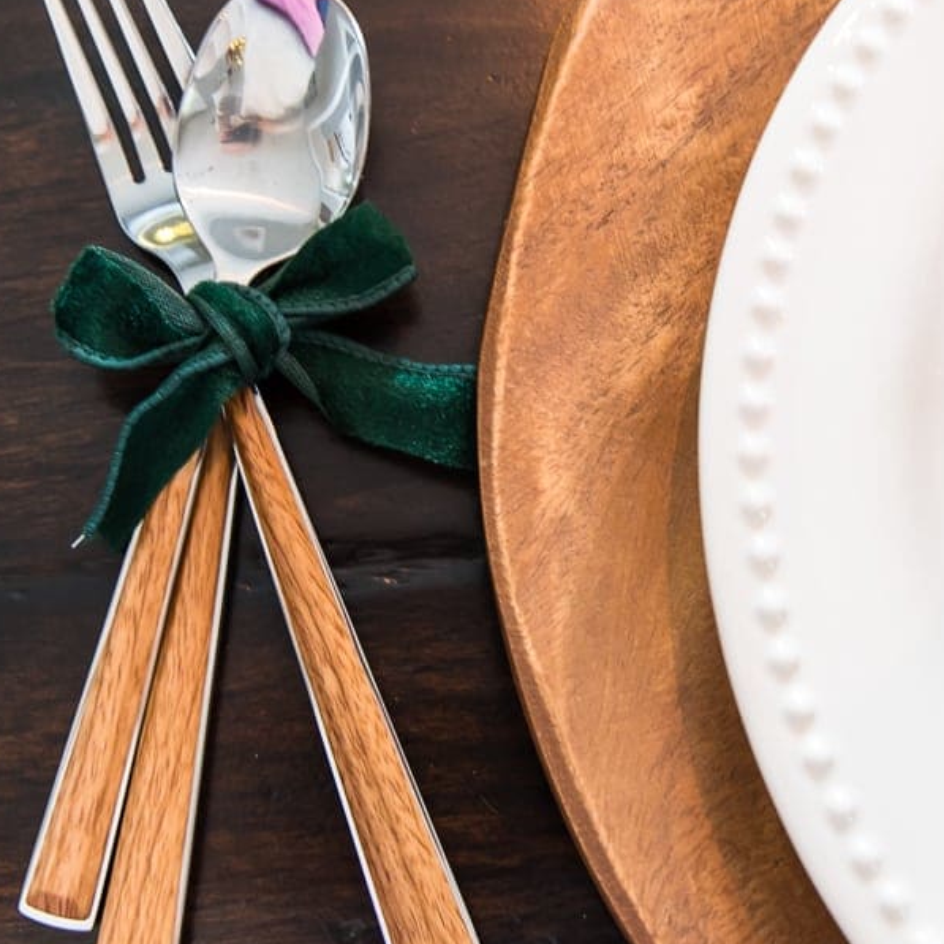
the knife at pixel 188,609 distance from the silverware bundle at pixel 173,579 ... 7 mm
the green velvet ribbon distance from viewpoint ... 373 mm
the knife at pixel 188,609 camera range ... 374 mm
sensor-to-silverware bundle distance ... 375 mm
the point at 315,405 distance to camera ... 385 mm
